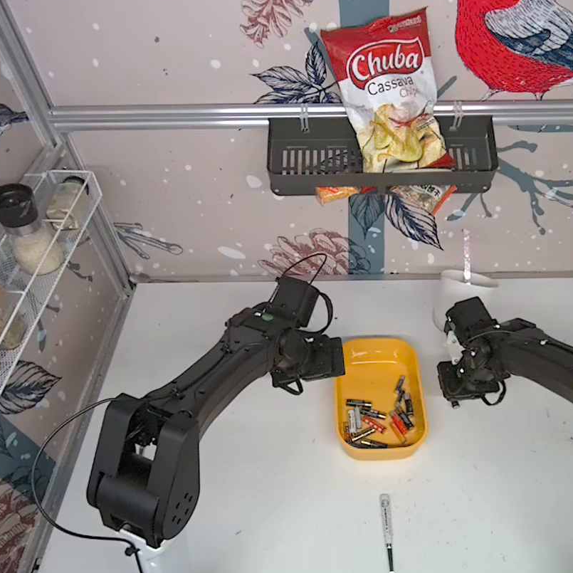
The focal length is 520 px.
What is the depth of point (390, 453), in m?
0.94
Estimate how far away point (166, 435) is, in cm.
48.9
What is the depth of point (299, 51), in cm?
89.6
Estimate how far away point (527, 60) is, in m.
0.92
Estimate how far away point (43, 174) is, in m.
0.91
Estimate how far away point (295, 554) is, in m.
0.83
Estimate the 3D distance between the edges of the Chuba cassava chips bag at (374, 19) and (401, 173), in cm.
24.4
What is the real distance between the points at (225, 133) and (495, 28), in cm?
52.5
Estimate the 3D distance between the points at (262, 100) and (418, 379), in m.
0.60
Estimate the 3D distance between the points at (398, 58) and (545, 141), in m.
0.38
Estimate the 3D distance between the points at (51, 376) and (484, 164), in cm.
91.0
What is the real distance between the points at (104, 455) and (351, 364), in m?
0.59
